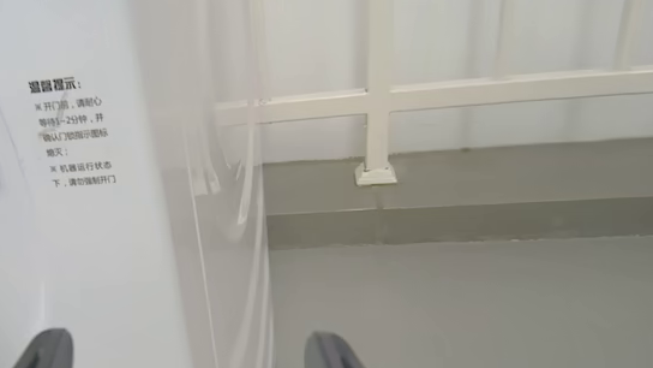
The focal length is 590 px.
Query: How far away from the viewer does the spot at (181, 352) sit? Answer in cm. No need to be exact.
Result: 28cm
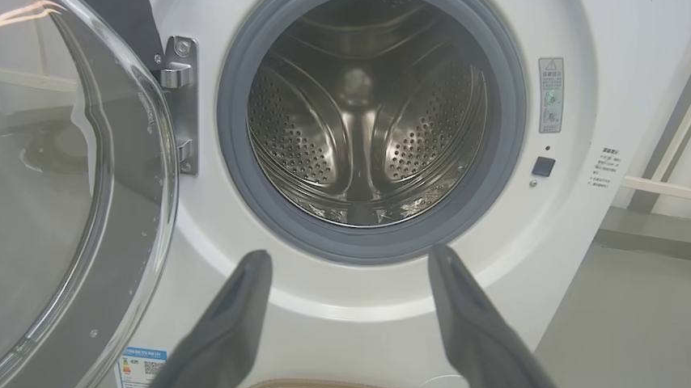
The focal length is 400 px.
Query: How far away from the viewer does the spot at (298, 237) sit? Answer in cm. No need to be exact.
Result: 49cm
